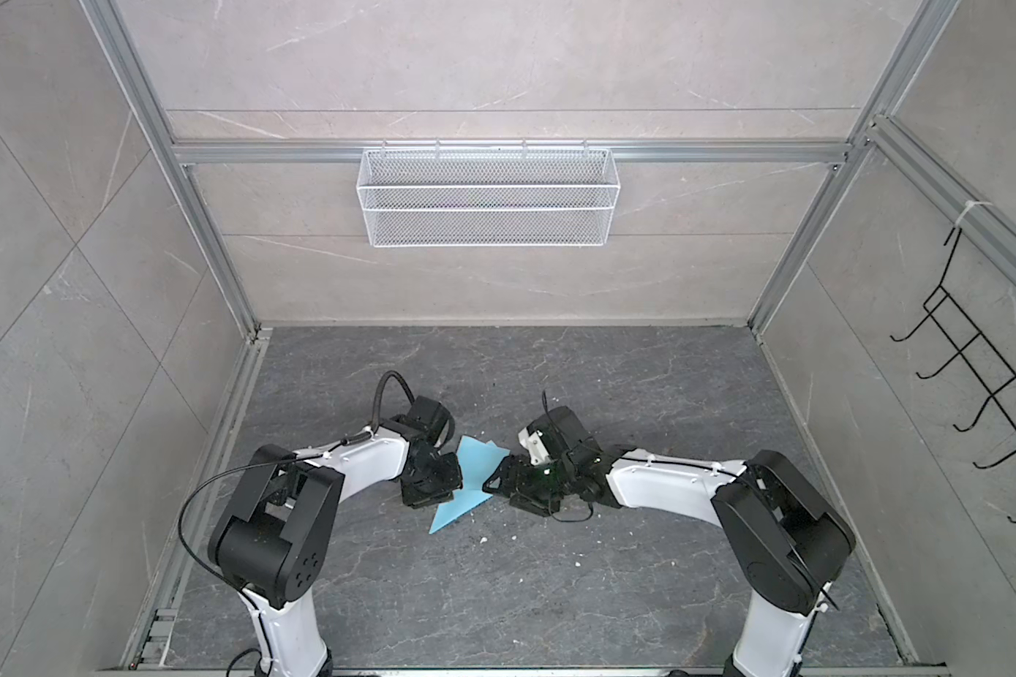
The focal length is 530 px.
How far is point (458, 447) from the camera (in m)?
1.012
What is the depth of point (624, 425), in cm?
106.1
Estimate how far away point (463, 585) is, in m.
0.857
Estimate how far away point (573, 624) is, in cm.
82.1
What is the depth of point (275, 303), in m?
1.237
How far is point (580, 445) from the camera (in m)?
0.756
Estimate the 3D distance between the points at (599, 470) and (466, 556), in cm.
32.1
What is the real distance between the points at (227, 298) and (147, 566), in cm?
56.3
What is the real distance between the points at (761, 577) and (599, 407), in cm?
59.0
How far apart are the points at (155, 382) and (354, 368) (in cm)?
37.3
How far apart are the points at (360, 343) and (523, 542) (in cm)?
57.5
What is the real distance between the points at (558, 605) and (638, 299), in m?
0.705
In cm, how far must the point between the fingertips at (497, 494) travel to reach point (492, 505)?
4.3
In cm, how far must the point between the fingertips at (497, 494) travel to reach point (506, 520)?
5.3
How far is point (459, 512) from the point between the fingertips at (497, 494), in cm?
7.4
